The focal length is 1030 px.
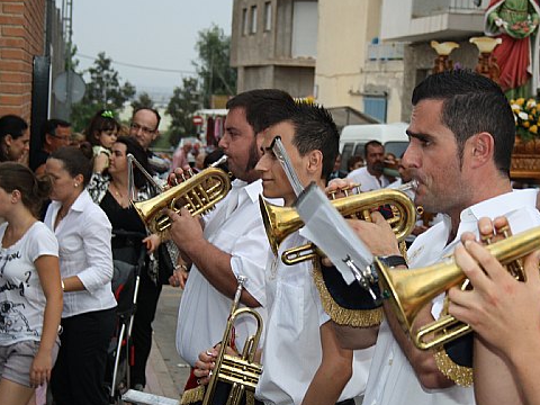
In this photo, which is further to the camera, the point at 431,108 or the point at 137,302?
the point at 137,302

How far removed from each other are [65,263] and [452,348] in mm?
3905

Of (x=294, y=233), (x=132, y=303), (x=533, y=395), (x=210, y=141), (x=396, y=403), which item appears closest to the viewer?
(x=533, y=395)

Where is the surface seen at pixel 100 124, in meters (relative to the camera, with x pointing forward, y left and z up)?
(9.44, 1.54, 0.71)

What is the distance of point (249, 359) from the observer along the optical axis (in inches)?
169

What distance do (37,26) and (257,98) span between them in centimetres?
639

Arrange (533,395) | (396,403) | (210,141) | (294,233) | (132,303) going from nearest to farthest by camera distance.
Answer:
1. (533,395)
2. (396,403)
3. (294,233)
4. (132,303)
5. (210,141)

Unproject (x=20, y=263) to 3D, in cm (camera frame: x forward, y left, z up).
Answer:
(536, 129, -32)

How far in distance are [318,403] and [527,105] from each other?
6984mm

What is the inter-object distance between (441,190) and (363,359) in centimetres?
108

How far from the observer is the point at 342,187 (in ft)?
10.5

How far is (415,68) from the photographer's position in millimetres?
25251

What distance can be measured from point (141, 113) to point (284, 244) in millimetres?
5570

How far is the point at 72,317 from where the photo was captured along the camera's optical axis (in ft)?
19.4

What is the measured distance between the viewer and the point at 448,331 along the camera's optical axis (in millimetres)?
2233

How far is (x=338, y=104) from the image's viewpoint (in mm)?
35446

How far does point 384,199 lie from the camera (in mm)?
3109

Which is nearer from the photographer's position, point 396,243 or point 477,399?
point 477,399

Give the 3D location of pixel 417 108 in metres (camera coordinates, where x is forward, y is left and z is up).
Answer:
(3.21, -0.46, 0.29)

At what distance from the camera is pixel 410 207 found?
318 centimetres

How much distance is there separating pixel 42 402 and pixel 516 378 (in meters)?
4.43

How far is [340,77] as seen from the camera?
3540 centimetres

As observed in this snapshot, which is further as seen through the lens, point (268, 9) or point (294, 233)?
point (268, 9)
